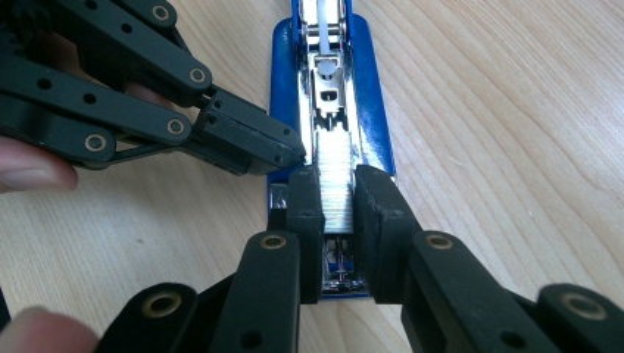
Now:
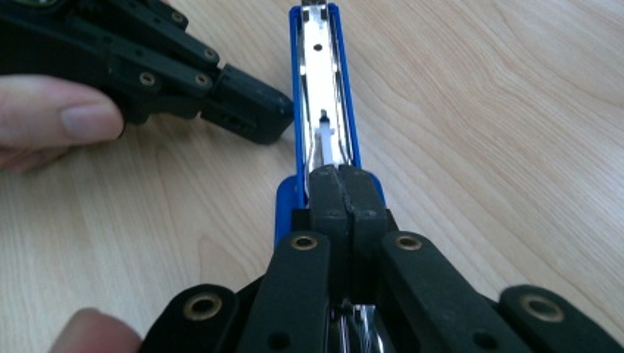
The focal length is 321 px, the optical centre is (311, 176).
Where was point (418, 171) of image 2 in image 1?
[405, 20]
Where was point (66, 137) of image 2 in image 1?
moved
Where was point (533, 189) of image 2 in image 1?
[509, 37]
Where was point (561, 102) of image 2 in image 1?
out of view
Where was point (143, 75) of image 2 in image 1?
moved
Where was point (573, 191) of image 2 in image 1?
[545, 39]
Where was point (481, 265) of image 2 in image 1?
[454, 100]
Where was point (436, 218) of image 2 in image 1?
[417, 61]
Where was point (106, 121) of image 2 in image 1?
moved
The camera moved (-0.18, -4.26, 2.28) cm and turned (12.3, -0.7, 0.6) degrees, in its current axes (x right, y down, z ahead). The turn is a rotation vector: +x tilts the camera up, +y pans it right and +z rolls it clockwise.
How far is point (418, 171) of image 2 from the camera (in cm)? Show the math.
In image 1: (405, 20)
Lens distortion: small
Corrected for the turn = (405, 20) rotated by (-12.3, 0.7, -0.6) degrees = (401, 97)
Parallax in y = 97 - 171 = -74 px
Pixels from centre = 97 - 176 = -79 px
Depth = (focal length · move down - pixels from centre · move ahead) / parallax = (321 · (-4.26) - (-79) · 2.28) / (-74) = (-1367.46 - (-180.12)) / (-74) = -1187.34 / (-74) = 16.0 cm
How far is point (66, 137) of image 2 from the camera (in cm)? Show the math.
In image 1: it moved, so can't triangulate
Depth ≈ 10.6 cm
